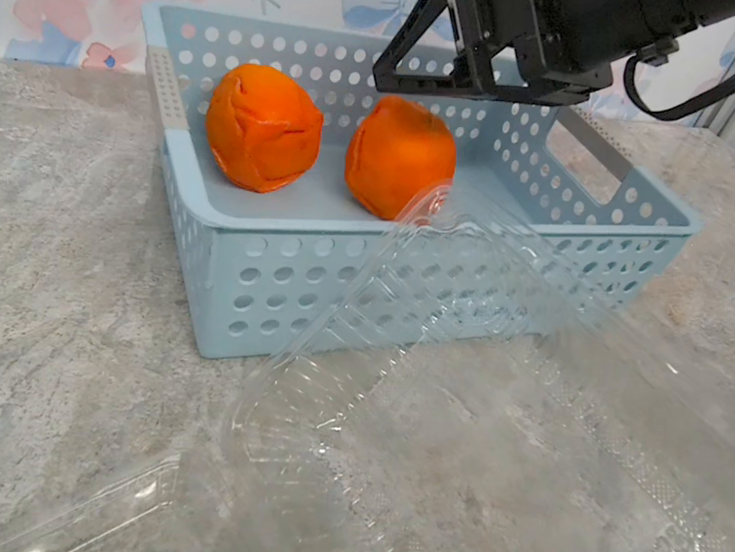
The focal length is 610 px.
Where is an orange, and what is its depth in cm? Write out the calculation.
Location: (262, 120)
Edges: (217, 160), (306, 92)
Span in the image = sqrt((306 - 217)^2 + (160 - 92)^2) = 112 px
True span: about 6.8 cm
Depth = focal length * true span / span in the image = 610 * 6.8 / 112 = 37.0 cm
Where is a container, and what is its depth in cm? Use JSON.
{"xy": [474, 475], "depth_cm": 28.8}
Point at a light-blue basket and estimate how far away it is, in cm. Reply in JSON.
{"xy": [274, 252], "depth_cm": 25.6}
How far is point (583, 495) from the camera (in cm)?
29.9
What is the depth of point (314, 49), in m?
0.425
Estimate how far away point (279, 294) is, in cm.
27.4
